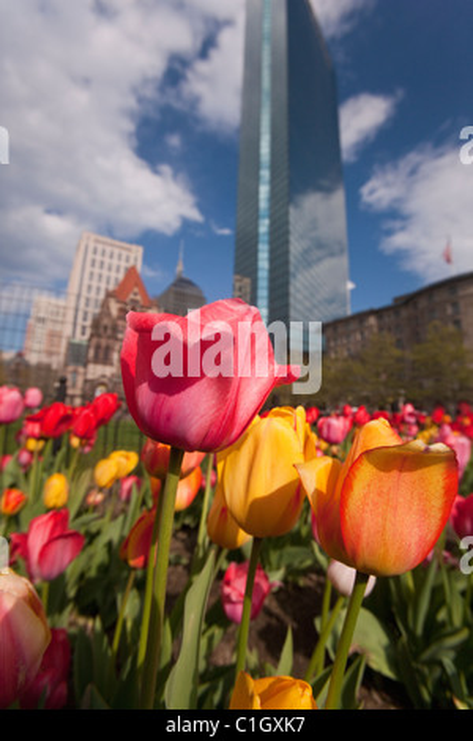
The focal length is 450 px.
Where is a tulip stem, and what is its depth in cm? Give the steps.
Location: (160, 576)
Edge pixels: (147, 708), (172, 446)
Apparent size = sqrt((172 - 147)^2 + (708 - 446)^2) = 263 px
Physical size ≈ 11.4 cm
Depth = focal length * physical size / apparent size = 450 * 11.4 / 263 = 19.5 cm
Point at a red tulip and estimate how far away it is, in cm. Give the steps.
Location: (199, 374)
Edge pixels: (125, 394), (273, 353)
Apparent size = sqrt((273 - 125)^2 + (394 - 353)^2) = 154 px
Physical size ≈ 6.8 cm
Depth = focal length * physical size / apparent size = 450 * 6.8 / 154 = 19.9 cm
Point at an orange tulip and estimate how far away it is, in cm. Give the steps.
Location: (382, 500)
Edge pixels: (316, 535), (454, 461)
Apparent size = sqrt((454 - 316)^2 + (535 - 461)^2) = 157 px
Physical size ≈ 6.8 cm
Depth = focal length * physical size / apparent size = 450 * 6.8 / 157 = 19.5 cm
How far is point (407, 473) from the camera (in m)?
0.19
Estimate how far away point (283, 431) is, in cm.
25.6
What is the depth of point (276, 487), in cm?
25.5
